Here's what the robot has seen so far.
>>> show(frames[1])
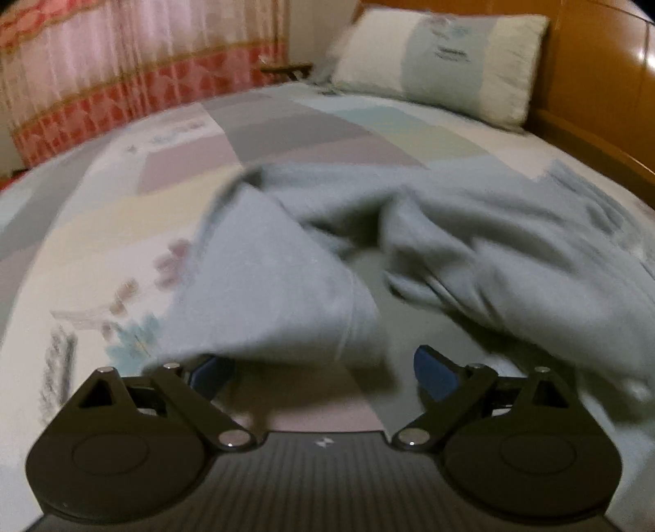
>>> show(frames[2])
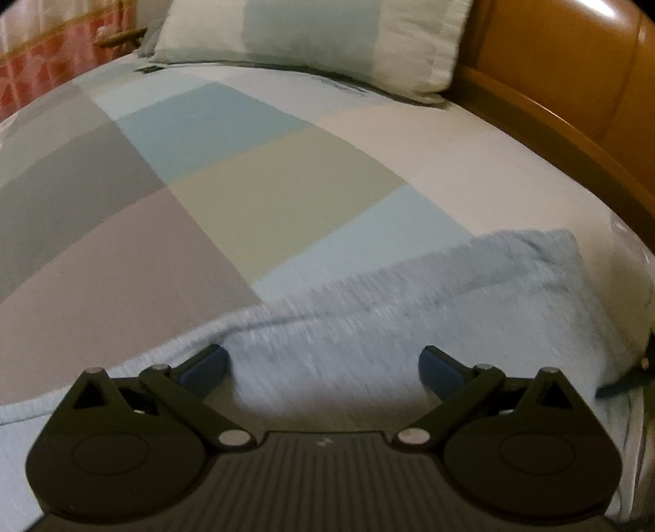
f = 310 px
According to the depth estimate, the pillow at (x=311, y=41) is 36 centimetres from the camera.
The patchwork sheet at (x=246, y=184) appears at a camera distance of 23 centimetres.
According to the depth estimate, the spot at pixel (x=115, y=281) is 16 centimetres from the camera.
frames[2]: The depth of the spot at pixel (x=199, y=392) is 11 centimetres.
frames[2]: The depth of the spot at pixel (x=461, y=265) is 20 centimetres.
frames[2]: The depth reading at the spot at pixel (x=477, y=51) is 36 centimetres.
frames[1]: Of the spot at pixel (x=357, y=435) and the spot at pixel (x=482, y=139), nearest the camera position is the spot at pixel (x=357, y=435).
